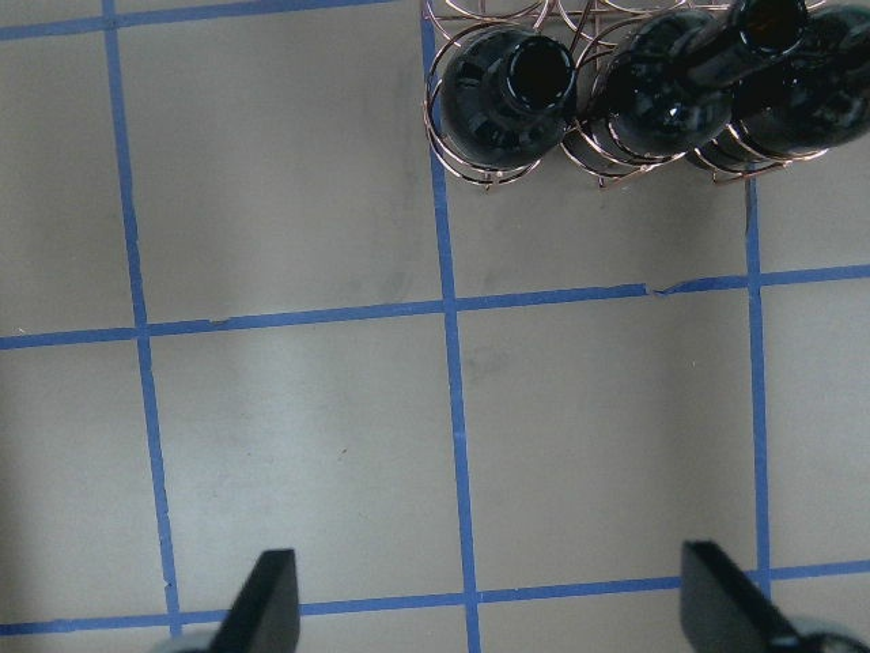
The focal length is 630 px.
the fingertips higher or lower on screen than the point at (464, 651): Higher
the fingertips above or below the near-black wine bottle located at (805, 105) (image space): Below
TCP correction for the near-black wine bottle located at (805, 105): Right by 176 millimetres, then up by 156 millimetres
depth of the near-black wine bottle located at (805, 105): 321 millimetres
